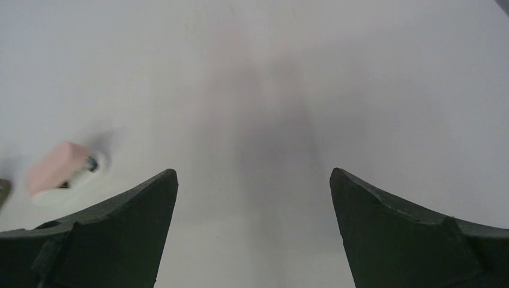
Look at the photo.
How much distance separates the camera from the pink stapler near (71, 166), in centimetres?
21.5 centimeters

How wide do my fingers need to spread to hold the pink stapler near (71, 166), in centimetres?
6.1 centimeters

